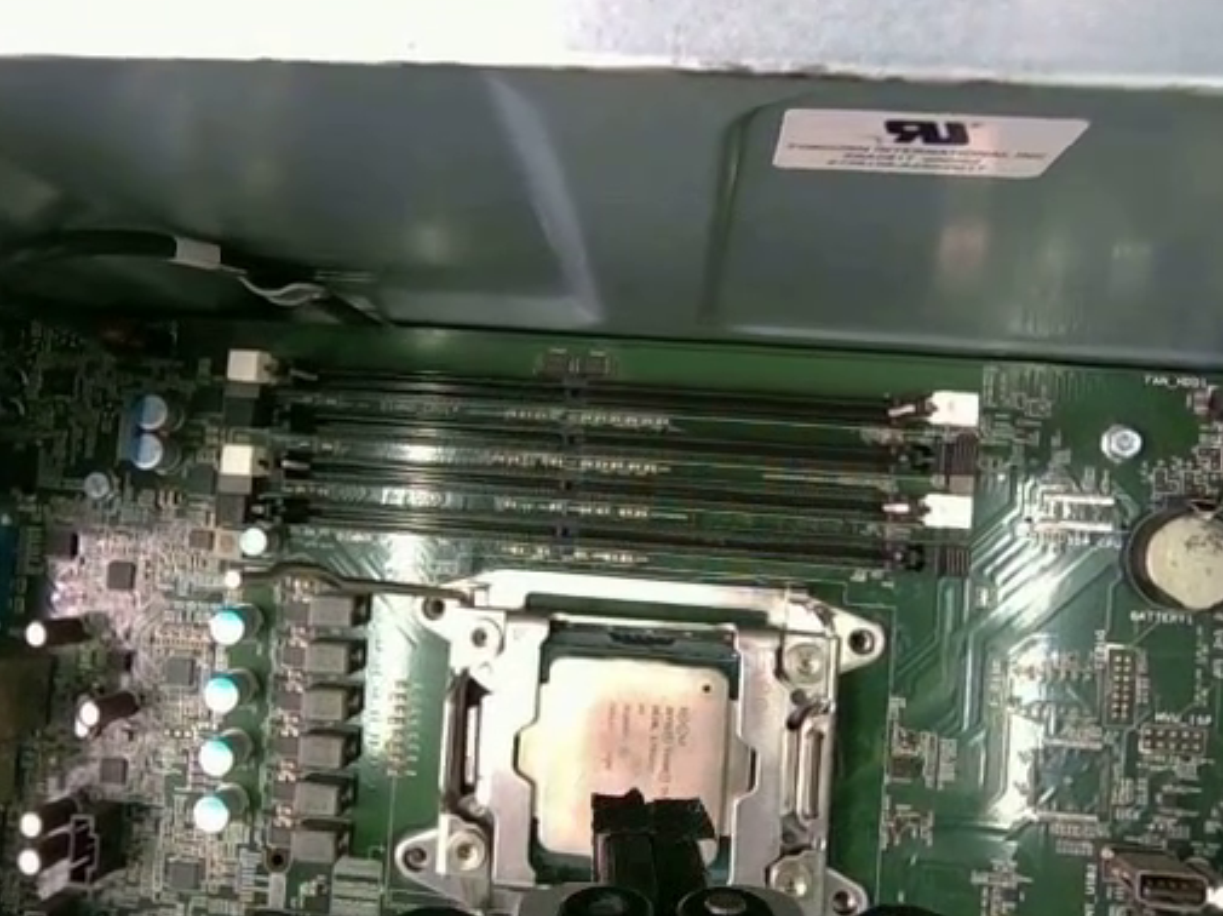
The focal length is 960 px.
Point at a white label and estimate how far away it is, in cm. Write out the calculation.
Position in the image: (819, 139)
Opposite edges: (781, 137), (1067, 149)
Size in pixels = sqrt((1067 - 781)^2 + (149 - 137)^2) = 286 px
True size ≈ 3.0 cm
Depth = focal length * true size / size in pixels = 960 * 3.0 / 286 = 10.1 cm
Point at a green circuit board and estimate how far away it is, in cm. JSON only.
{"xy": [1044, 720], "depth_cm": 20.3}
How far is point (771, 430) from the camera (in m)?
0.209
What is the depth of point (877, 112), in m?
0.096
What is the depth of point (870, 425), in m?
0.207
